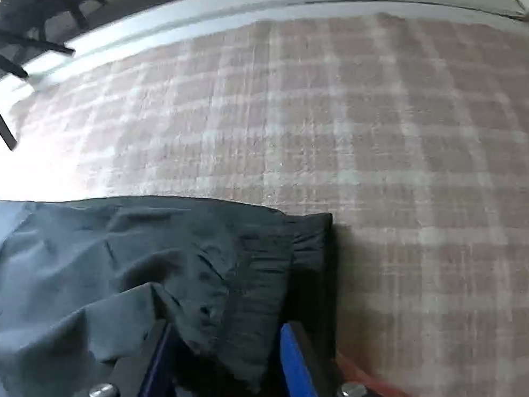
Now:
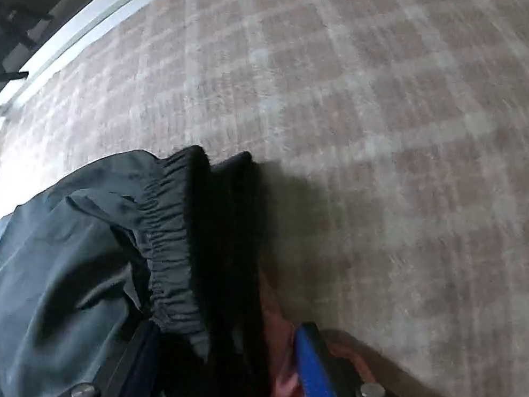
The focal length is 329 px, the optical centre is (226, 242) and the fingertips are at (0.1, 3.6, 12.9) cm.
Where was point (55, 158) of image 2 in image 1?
[101, 150]
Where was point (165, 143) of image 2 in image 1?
[241, 178]
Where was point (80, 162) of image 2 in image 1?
[135, 165]
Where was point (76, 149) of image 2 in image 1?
[131, 150]
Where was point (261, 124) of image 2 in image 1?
[338, 192]
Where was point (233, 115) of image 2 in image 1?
[313, 175]
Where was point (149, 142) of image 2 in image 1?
[223, 172]
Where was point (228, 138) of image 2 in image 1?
[307, 194]
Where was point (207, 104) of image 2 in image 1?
[288, 156]
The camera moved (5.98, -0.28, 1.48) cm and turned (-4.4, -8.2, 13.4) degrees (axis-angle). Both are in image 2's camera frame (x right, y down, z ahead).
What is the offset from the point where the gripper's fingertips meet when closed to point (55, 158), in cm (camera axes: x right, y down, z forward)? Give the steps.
Same point in image 1: (101, 150)
Lens distortion: too large to triangulate
Depth by eye ≈ 24.7 cm
Right of the camera ≈ -14.6 cm
Down from the camera ≈ -7.2 cm
From the fingertips = (right, down, depth) − fingertips = (-14.6, -7.2, 24.7) − (0.1, 3.6, 12.9) = (-14.7, -10.8, 11.8) cm
Is that point where the fingertips would close? no
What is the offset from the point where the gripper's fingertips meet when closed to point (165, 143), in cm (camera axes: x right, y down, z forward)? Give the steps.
Same point in image 1: (241, 178)
Lens distortion: small
With the camera's turn undone = (241, 178) rotated by (4.4, 8.2, -13.4) degrees = (270, 143)
Disparity in x = 270 − 165 = 105 px
Pixels from centre = 270 − 226 = 44 px
Depth = (focal length × move right − pixels from centre × move ahead) ÷ disparity = (329 × 5.98 − 44 × 1.48) ÷ 105 = (1967.42 − 65.12) ÷ 105 = 1902.3 ÷ 105 = 18.1 cm
Right of the camera ≈ -3.5 cm
Down from the camera ≈ -5.7 cm
From the fingertips = (right, down, depth) − fingertips = (-3.5, -5.7, 18.1) − (0.1, 3.6, 12.9) = (-3.6, -9.3, 5.2) cm
Is that point where the fingertips would close? no
